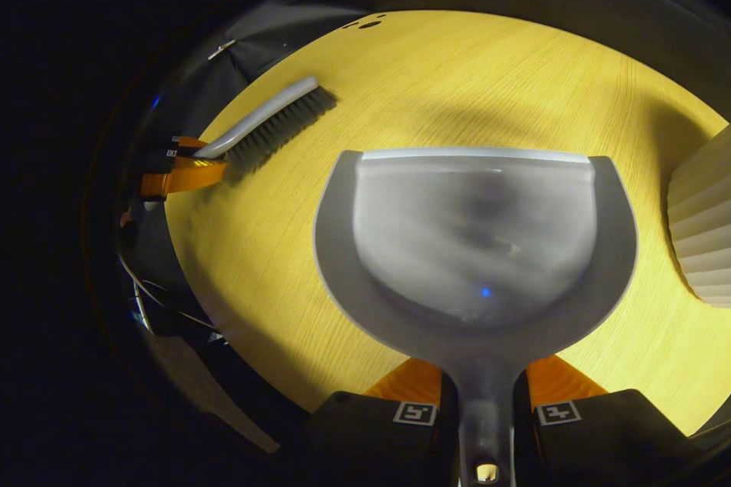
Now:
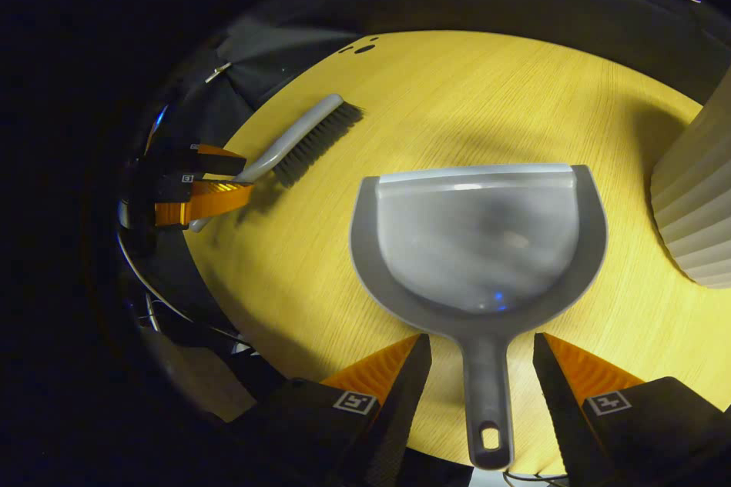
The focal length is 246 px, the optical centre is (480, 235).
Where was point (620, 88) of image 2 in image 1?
[639, 85]
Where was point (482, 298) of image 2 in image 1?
[474, 301]
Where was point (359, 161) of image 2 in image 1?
[346, 136]
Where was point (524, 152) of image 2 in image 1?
[536, 138]
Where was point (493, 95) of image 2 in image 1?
[504, 76]
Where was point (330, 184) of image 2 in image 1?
[312, 161]
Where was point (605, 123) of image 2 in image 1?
[623, 119]
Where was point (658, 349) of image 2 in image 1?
[653, 368]
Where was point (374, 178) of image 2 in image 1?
[356, 153]
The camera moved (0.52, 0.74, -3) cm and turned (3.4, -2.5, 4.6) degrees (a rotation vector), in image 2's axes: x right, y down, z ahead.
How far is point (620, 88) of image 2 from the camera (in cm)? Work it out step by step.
Same point in image 1: (639, 85)
Lens distortion: too large to triangulate
Depth ≈ 28.7 cm
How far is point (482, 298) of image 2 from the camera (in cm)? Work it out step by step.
Same point in image 1: (474, 301)
Lens distortion: too large to triangulate
Depth ≈ 17.7 cm
